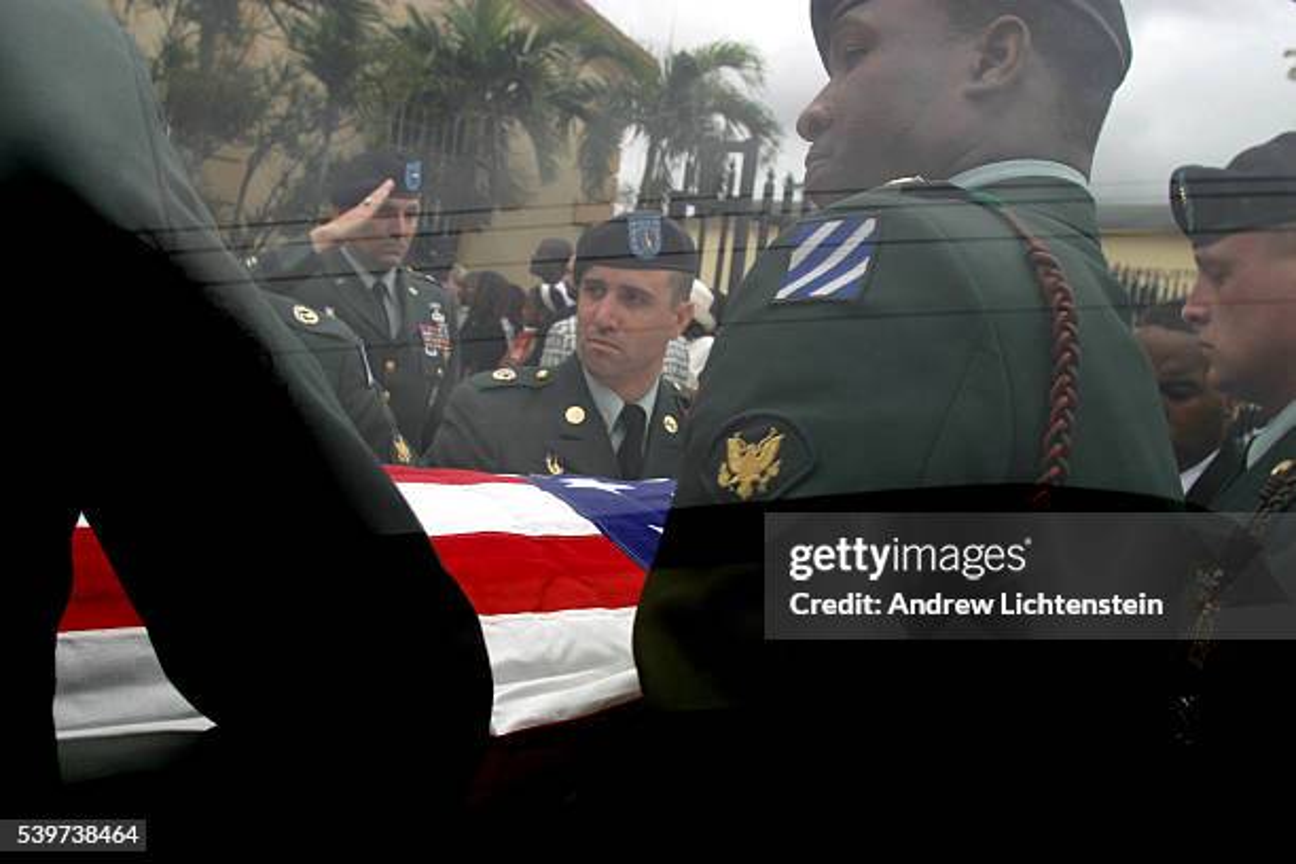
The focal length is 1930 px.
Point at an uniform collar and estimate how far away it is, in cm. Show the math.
Position in the image: (1019, 172)
Edges: (949, 178), (1083, 174)
Size in the image = √((1083 - 949)² + (178 - 174)²) = 134 px
Real size ≈ 11.0 cm
Depth = focal length × real size / size in the image = 1930 × 11.0 / 134 = 158.4 cm
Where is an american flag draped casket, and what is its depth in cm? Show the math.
Position in the image: (492, 553)
Edges: (60, 668), (649, 562)
Size in the image = √((649 - 60)² + (668 - 562)²) = 598 px
Real size ≈ 59.7 cm
Depth = focal length × real size / size in the image = 1930 × 59.7 / 598 = 192.7 cm
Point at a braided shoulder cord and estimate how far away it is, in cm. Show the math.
Position in the image: (1059, 358)
Edges: (1009, 210), (1064, 483)
Size in the image = √((1064 - 1009)² + (483 - 210)²) = 278 px
Real size ≈ 22.5 cm
Depth = focal length × real size / size in the image = 1930 × 22.5 / 278 = 156.2 cm
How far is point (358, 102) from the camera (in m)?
1.600
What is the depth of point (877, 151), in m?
1.591
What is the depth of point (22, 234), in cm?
140.2
